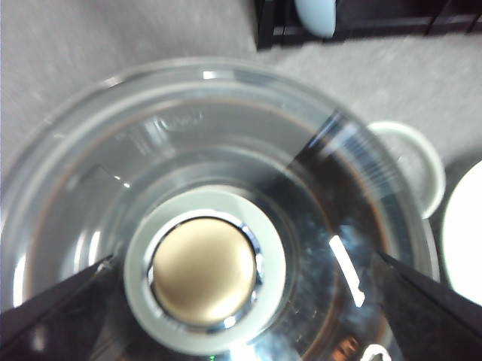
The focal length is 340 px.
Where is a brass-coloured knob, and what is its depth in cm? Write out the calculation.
Location: (203, 262)
Opposite edges: (204, 217), (204, 326)
Size in pixels = 326 − 217 = 109 px
Real size ≈ 4.0 cm
Distance from the camera = focal length × real size ÷ size in pixels = 340 × 4.0 ÷ 109 = 12.5 cm
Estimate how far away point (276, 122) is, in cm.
23.0
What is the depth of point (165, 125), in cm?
22.3
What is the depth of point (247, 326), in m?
0.149
